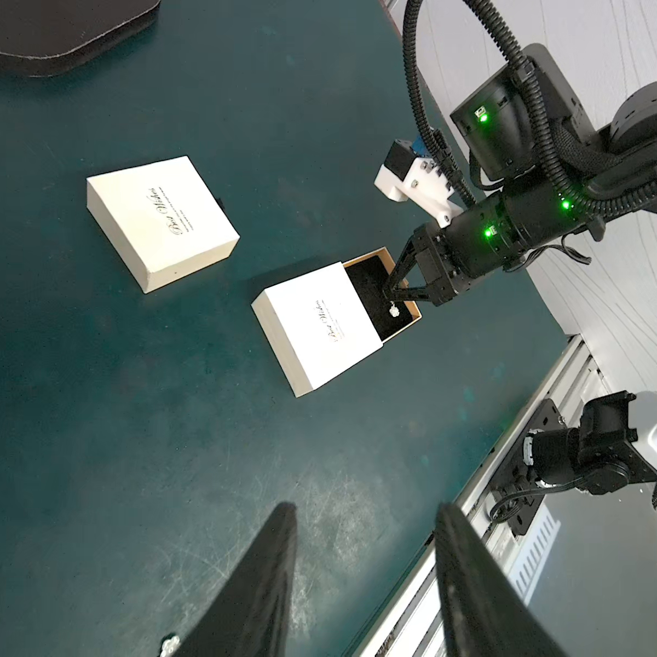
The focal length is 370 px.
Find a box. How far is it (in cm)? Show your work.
Location: (153, 206)
Opposite edges: (113, 246), (205, 185)
Size in the image = √((205 - 113)² + (246 - 185)²) = 110 px
Real size ≈ 8.2 cm
Depth = focal length · real size / size in the image = 370 · 8.2 / 110 = 27.6 cm
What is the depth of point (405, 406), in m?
0.400
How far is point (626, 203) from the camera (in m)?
0.225
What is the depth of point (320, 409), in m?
0.341
